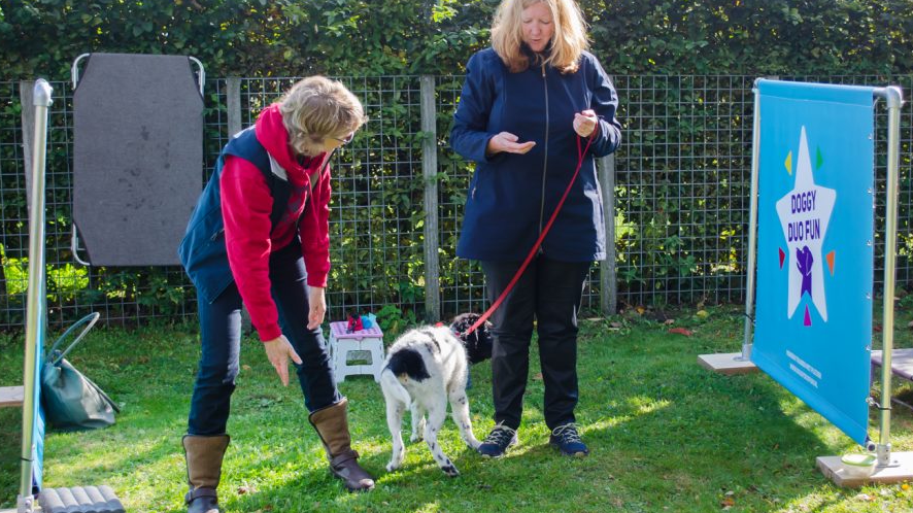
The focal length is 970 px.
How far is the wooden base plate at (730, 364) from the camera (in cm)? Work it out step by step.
Endpoints: (700, 364), (752, 362)
True size: about 30.6 cm
Size in pixels = sqrt((752 - 700)^2 + (364 - 362)^2) = 52 px
Distance from the camera = focal length * true size / size in pixels = 970 * 30.6 / 52 = 570.8 cm
